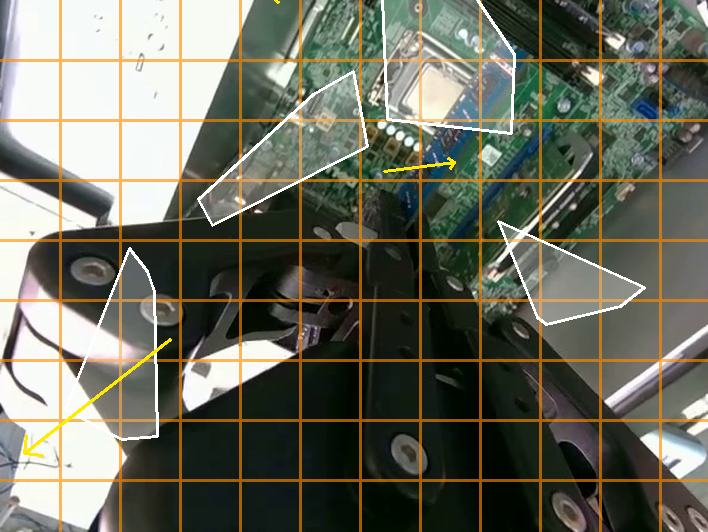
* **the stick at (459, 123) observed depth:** 14.5 centimeters
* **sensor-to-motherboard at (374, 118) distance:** 32.4 centimeters
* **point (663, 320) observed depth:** 24.1 centimeters
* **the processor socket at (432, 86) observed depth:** 30.3 centimeters
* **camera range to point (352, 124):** 32.8 centimeters
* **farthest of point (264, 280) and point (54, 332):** point (264, 280)
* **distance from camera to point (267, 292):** 11.2 centimeters
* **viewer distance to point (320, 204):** 36.4 centimeters
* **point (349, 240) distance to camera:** 12.9 centimeters
